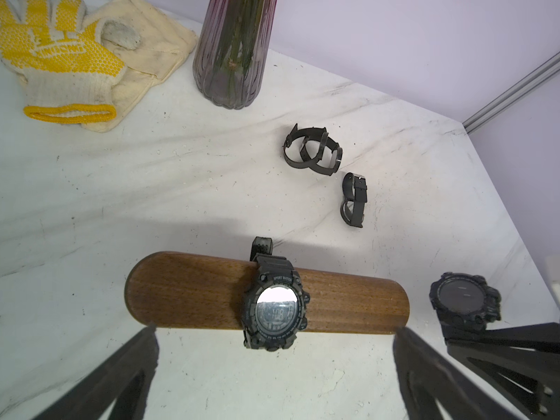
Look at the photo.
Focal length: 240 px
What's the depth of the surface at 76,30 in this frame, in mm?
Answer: 298mm from the camera.
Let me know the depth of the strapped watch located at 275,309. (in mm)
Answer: The strapped watch located at 275,309 sits about 173mm away.
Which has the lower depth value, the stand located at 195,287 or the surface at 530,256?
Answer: It's the stand located at 195,287.
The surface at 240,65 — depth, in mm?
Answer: 318mm from the camera.
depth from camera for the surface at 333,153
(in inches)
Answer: About 15.8in from the camera.
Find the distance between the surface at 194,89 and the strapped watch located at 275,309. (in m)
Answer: About 0.328m apart.
